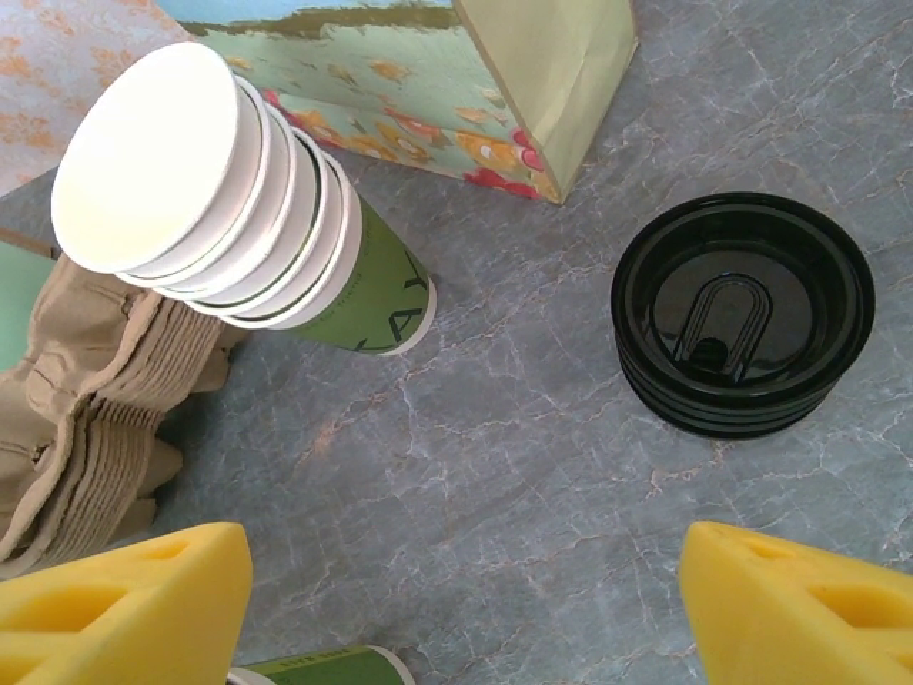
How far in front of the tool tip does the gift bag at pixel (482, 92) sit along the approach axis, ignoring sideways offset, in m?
Approx. 0.185m.

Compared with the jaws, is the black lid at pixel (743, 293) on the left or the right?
Pretty sure it's right.

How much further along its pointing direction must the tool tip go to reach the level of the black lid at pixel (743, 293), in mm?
140mm more.

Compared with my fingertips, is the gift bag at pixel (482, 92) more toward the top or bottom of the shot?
The gift bag at pixel (482, 92) is closer to the top edge than the fingertips.

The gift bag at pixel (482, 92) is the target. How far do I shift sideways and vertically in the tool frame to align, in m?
You'd move 0.008m right and 0.063m up.

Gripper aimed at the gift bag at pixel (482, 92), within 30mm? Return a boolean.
false

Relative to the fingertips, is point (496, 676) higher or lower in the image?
In the image, point (496, 676) appears lower than the fingertips.

